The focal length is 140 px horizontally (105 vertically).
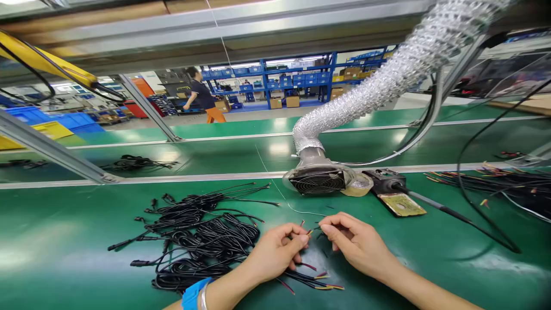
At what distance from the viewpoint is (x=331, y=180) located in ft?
1.049

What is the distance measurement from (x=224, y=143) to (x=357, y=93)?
73.4cm

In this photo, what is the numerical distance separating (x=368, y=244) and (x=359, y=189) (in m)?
0.195

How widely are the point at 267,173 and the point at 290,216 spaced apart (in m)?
0.210

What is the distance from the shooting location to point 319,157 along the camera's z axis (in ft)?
1.287

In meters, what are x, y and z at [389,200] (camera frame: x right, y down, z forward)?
(0.288, 0.145, 0.350)

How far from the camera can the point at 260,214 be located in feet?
1.177

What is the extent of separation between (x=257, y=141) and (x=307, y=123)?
54.8 cm

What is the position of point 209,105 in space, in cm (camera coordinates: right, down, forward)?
(-118.8, -119.2, 233.2)

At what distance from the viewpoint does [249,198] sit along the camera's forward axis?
1.330 ft

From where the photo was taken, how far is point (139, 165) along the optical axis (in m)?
0.663

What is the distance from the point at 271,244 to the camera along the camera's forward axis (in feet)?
0.733

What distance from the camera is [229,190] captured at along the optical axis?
429mm

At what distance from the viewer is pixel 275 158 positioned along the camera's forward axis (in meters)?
0.966

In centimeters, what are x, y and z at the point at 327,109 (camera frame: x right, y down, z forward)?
(11.9, -15.4, 32.2)

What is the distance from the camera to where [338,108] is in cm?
30.4
